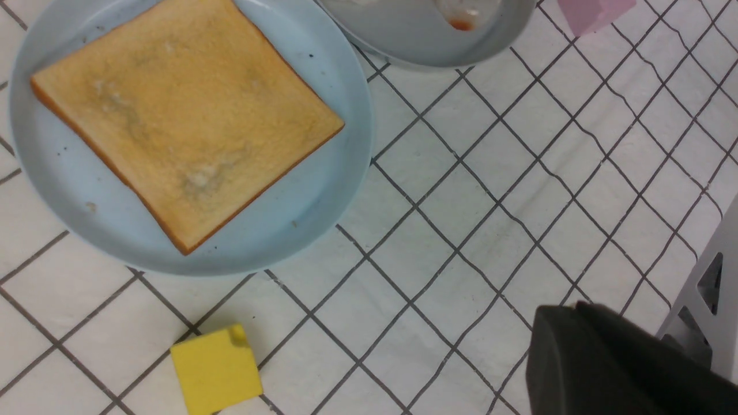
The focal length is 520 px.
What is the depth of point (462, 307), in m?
0.328
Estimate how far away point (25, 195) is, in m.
0.264
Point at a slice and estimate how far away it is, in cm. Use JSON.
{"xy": [180, 95], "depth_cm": 28.1}
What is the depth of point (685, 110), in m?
0.431
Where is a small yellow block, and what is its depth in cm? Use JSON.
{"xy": [216, 369], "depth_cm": 24.3}
